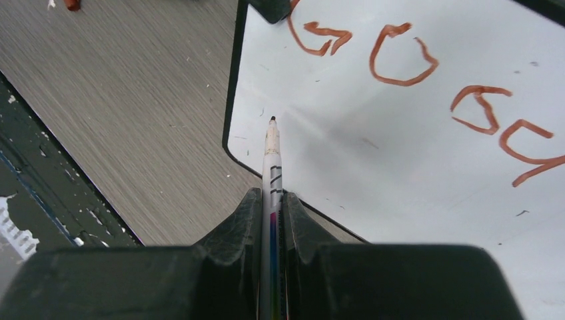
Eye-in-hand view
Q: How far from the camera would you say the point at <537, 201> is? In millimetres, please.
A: 153mm.
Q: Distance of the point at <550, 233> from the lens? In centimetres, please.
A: Somewhere near 16.4cm.
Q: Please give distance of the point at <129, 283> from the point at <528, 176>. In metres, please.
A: My estimate is 0.184m.
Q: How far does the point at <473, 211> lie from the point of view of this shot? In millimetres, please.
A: The depth is 179mm.
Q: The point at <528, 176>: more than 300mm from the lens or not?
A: No
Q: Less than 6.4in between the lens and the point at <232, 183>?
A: No
